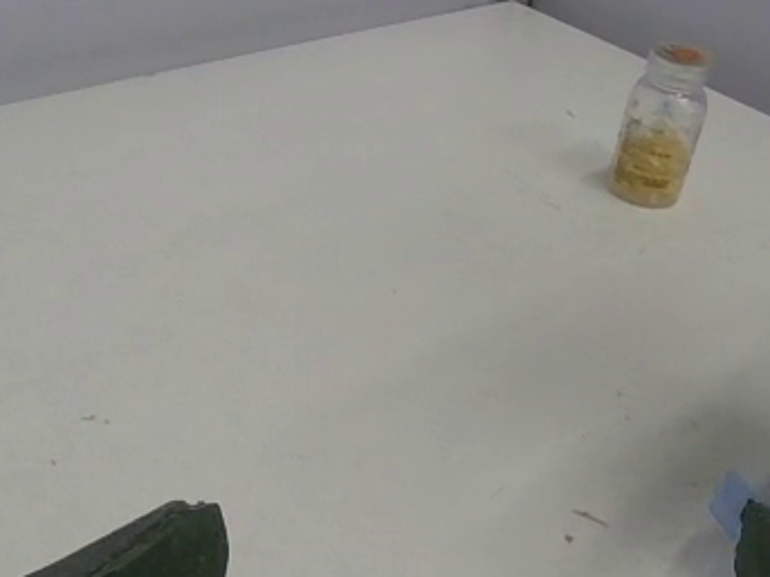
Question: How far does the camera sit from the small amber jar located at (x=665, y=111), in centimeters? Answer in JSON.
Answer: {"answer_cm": 55.1}

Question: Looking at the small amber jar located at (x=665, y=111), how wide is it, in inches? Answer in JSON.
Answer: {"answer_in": 1.9}

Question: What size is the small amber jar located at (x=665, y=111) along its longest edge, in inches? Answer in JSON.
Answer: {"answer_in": 3.9}

